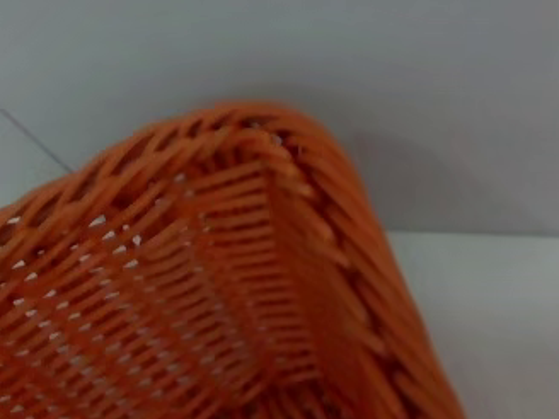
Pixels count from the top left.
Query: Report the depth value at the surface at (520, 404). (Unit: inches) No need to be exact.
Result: Approximately 11 inches
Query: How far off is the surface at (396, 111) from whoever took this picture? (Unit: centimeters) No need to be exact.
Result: Approximately 26 centimeters
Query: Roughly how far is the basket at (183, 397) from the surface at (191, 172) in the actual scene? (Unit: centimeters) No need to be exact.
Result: Approximately 9 centimeters
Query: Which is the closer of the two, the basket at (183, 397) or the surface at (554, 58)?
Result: The surface at (554, 58)
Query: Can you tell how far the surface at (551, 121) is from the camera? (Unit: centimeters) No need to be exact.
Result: Approximately 25 centimeters
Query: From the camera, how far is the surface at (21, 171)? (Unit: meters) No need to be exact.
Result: Approximately 0.36 meters
